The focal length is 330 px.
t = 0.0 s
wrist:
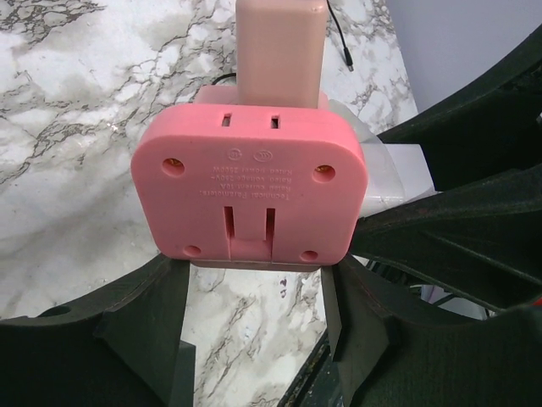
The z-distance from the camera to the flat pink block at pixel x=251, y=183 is four inches.
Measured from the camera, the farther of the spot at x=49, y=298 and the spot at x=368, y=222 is the spot at x=49, y=298.
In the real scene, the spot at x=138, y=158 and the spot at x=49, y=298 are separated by seven inches, point to point.
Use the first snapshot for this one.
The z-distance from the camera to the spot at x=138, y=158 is three inches.
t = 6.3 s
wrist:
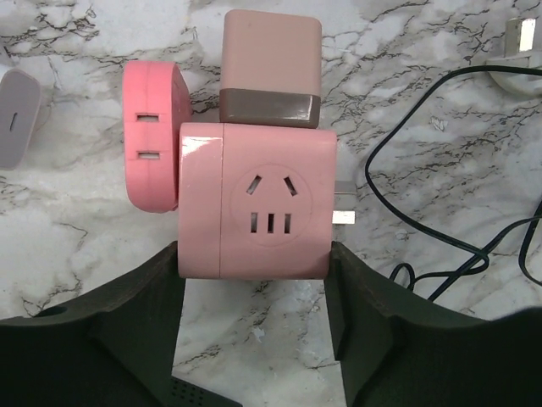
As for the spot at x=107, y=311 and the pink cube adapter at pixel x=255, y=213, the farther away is the pink cube adapter at pixel x=255, y=213.
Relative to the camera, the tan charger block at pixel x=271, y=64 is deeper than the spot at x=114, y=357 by two inches.
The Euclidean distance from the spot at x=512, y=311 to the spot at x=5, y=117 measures twelve inches.
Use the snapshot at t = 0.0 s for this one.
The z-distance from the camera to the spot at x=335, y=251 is four inches.
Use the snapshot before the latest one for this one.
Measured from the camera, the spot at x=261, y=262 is five inches away.
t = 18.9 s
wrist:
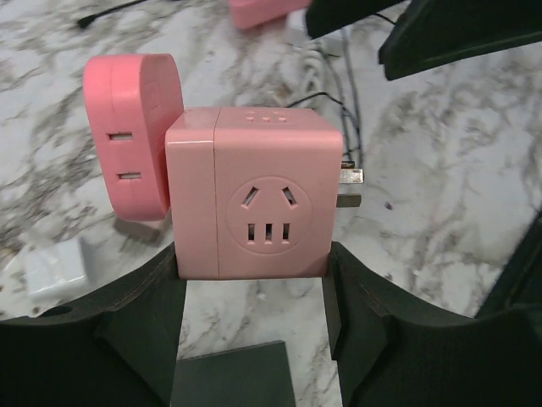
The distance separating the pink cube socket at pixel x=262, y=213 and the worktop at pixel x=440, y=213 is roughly thirteen inches.
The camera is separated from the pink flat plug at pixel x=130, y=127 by four inches.
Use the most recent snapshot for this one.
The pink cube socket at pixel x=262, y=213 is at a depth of five inches.
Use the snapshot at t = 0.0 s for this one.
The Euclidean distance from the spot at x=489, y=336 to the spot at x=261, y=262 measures three inches.
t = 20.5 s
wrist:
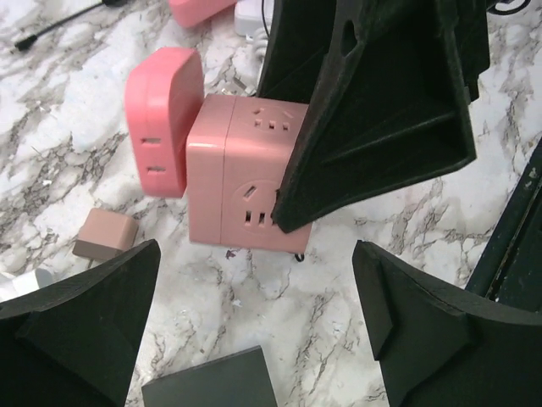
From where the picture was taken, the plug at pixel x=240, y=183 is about six inches away.
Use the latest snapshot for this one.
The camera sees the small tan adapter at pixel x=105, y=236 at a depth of eleven inches.
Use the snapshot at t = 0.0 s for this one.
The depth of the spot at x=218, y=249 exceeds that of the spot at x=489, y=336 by three inches.
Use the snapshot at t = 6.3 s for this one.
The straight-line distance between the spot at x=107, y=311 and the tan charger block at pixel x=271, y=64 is four inches.
